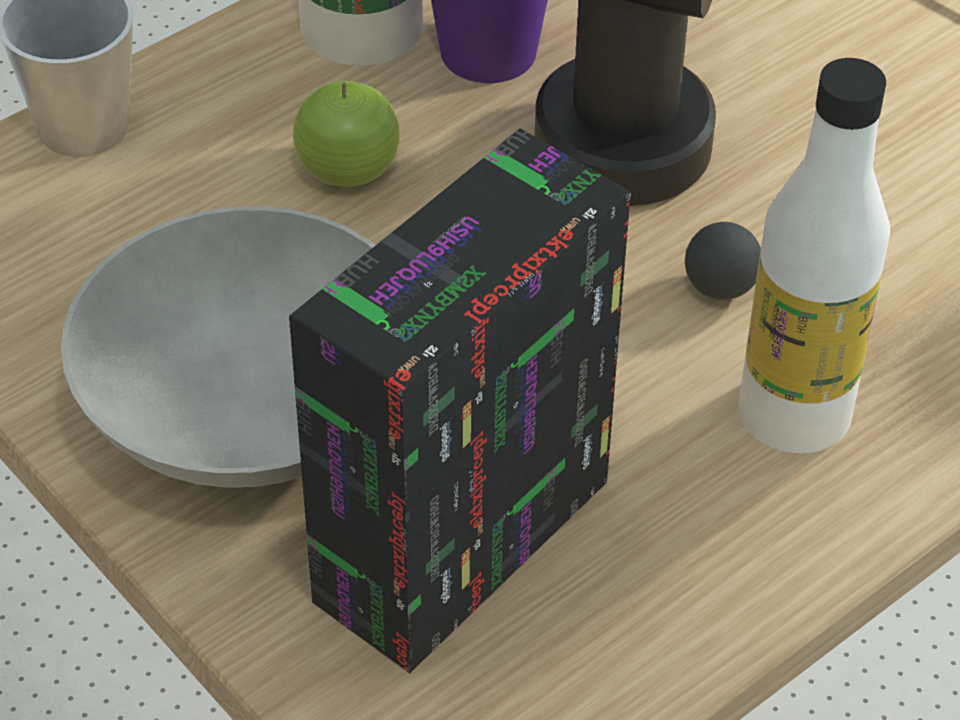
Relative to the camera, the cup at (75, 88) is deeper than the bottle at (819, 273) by 19cm.
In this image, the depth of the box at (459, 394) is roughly 97cm.
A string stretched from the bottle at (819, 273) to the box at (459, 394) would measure 21cm.
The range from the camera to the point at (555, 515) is 112cm.
